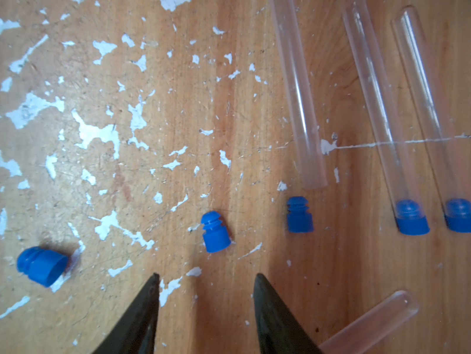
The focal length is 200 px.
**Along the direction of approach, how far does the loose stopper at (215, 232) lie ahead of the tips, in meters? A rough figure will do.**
0.03 m

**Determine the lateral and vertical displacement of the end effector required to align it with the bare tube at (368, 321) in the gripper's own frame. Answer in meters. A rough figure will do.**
0.12 m right, 0.07 m down

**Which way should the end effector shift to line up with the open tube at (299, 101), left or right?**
Right

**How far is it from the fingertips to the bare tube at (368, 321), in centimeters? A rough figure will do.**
14 cm

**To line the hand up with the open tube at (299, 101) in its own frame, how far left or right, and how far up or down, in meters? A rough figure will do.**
0.06 m right, 0.07 m up

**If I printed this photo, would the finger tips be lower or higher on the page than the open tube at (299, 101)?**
Lower

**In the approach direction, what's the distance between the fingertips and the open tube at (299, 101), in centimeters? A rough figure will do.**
9 cm

